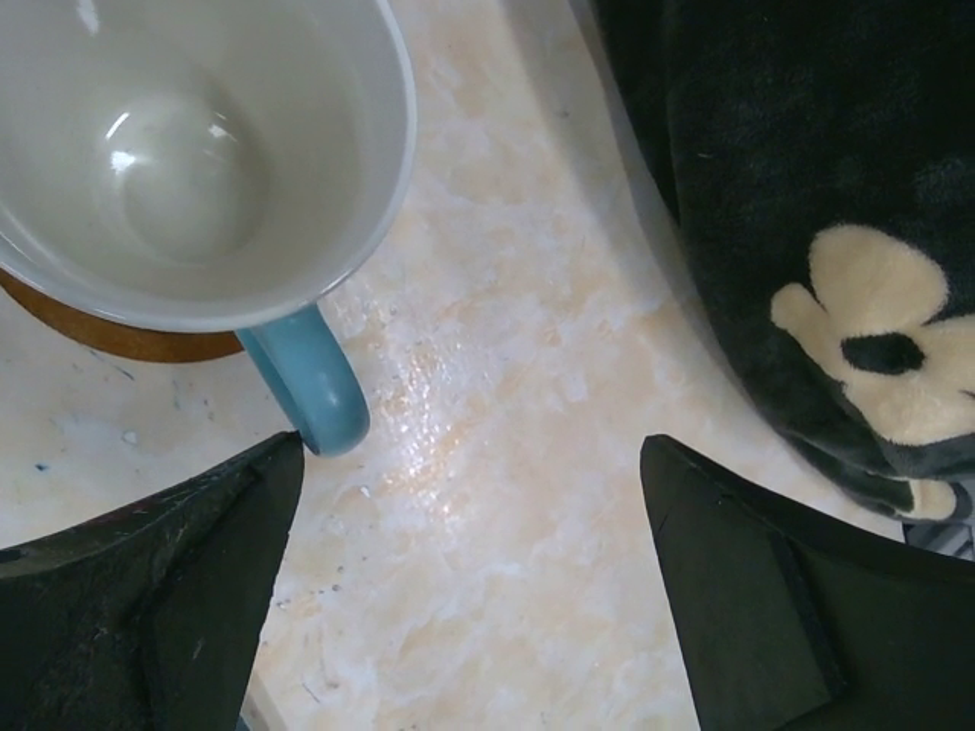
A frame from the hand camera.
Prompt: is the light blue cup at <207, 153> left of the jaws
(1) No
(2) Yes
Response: 2

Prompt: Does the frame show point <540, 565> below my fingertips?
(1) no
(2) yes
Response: 2

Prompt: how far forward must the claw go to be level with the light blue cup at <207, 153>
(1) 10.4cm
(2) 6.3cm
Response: 1

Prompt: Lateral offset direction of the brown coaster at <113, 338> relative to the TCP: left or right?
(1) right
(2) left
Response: 2

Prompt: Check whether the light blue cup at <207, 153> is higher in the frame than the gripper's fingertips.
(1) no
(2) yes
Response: 2

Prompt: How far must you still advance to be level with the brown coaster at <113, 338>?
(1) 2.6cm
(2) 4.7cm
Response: 2

